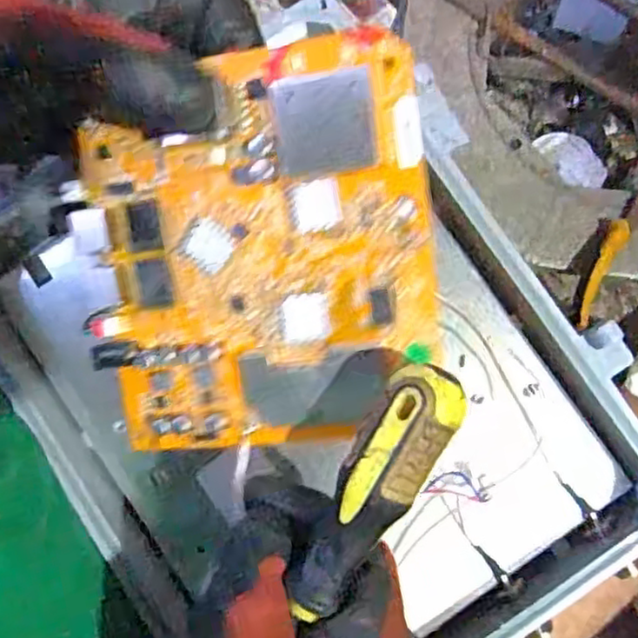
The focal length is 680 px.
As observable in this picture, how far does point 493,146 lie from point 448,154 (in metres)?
0.262

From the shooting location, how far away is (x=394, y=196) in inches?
8.77

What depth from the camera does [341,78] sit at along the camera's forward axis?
0.724 ft

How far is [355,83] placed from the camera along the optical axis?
22.0 cm

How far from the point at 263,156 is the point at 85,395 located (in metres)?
0.157

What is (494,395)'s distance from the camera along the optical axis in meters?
0.308

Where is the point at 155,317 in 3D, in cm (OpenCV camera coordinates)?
(-5.9, 0.0, 25.1)

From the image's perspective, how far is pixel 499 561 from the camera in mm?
297

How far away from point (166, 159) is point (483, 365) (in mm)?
165

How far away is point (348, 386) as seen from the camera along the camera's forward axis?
237 millimetres

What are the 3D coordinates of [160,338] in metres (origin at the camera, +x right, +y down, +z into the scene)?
(-0.057, 0.007, 0.252)

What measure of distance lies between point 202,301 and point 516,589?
18.2cm

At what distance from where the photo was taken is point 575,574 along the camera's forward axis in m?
0.272

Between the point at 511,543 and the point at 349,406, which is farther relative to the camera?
the point at 511,543

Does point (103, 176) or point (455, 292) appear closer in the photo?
point (103, 176)

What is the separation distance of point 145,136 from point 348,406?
0.117 metres

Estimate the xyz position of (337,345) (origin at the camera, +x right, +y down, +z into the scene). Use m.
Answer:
(0.007, 0.009, 0.234)

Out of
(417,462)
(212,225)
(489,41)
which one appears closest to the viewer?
(417,462)

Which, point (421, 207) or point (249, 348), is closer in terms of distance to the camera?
point (421, 207)

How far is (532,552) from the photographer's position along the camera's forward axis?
0.979ft

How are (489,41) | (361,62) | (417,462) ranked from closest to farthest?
1. (417,462)
2. (361,62)
3. (489,41)

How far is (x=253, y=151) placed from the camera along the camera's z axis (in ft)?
0.763
